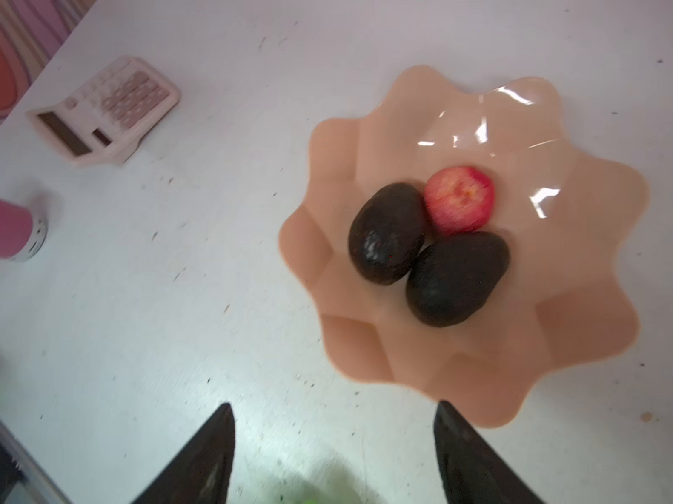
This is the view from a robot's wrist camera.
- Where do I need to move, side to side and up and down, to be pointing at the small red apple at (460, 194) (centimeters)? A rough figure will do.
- In the wrist camera view, aligning the jaws with the small red apple at (460, 194) takes a move of 11 cm to the right and 2 cm up.
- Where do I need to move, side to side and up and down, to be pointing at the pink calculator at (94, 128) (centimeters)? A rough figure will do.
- In the wrist camera view, aligning the jaws with the pink calculator at (94, 128) takes a move of 28 cm to the left and 6 cm up.
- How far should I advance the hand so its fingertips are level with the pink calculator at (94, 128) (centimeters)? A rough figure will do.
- Measured along the approach axis, the fingertips are short of the pink calculator at (94, 128) by 32 cm.
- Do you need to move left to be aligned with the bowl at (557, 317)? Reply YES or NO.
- NO
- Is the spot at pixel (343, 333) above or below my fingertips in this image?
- In the image, the spot at pixel (343, 333) is above the fingertips.
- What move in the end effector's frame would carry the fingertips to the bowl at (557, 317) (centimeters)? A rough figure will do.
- The TCP reaches the bowl at (557, 317) after a tool-frame translation of 16 cm to the right, 4 cm down and 10 cm forward.
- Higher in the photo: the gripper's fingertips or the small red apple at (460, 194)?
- The small red apple at (460, 194) is higher in the photo.
